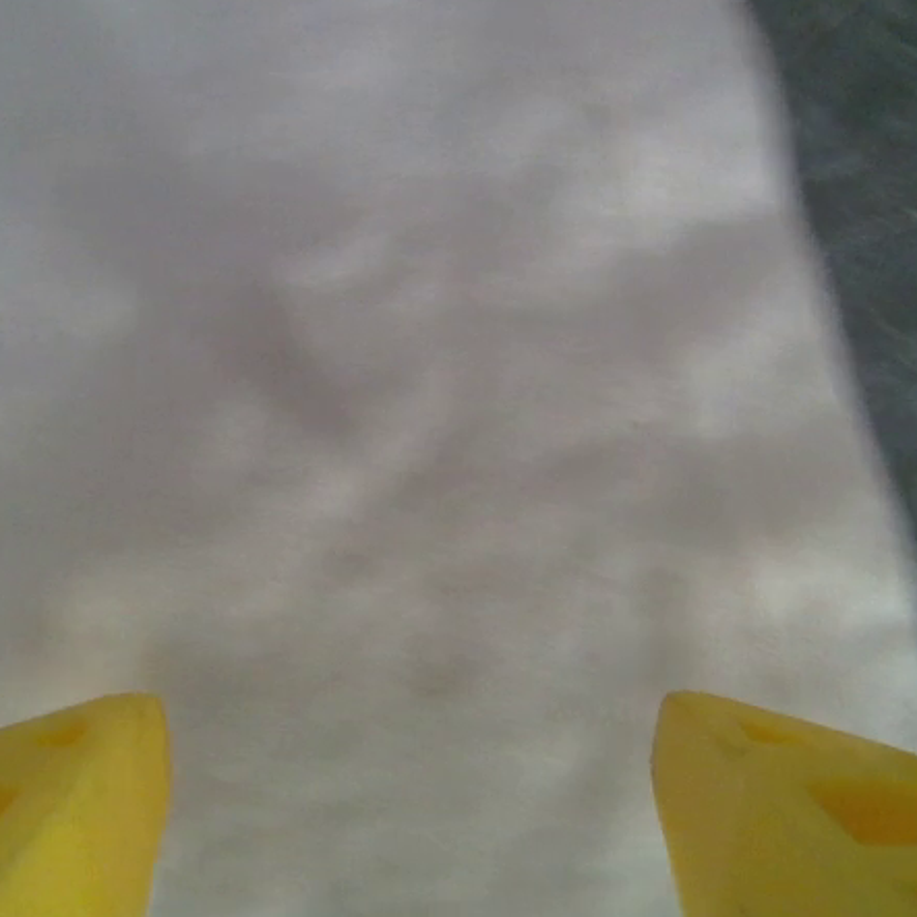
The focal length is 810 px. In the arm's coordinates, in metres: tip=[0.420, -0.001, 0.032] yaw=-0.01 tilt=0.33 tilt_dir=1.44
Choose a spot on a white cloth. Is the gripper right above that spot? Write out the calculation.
White cloth: pixel (303, 338)
Spot straight below the gripper: (408, 676)
Gap right in the picture ~ -0.013 m
Gap up in the picture ~ 0.045 m
Picture right, in the arm's axes = (cos(yaw), sin(yaw)) = (cos(-0.01), sin(-0.01)) = (1.000, -0.010)
Picture up, in the arm's axes = (-sin(yaw), cos(yaw)) = (0.010, 1.000)
Move = gap right * picture right + gap up * picture up = -0.013 * (1.000, -0.010) + 0.045 * (0.010, 1.000) = (-0.013, 0.045) m
Goal = tip + move = (0.420, -0.001) + (-0.013, 0.045) = (0.407, 0.044) m
Length of the move = sqrt((-0.013)**2 + 0.045**2) = 0.047 m
Lined up (within 0.02 m)? 0.047 >= 0.02, so no
